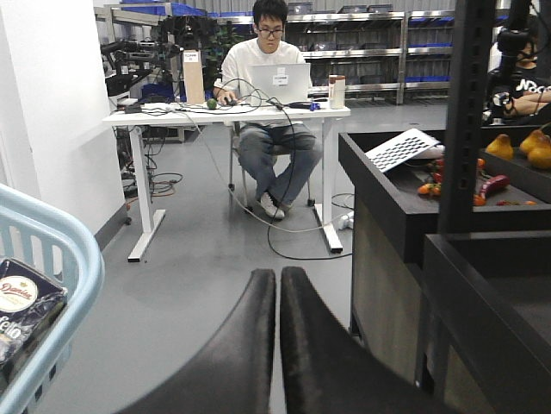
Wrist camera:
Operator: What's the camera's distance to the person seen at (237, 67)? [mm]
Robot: 2539
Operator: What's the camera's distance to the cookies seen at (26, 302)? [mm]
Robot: 249
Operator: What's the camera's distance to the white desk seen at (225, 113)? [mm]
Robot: 2169
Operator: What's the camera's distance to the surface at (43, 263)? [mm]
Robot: 340
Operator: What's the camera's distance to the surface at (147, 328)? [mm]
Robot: 1729
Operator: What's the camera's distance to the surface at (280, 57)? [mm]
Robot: 2618
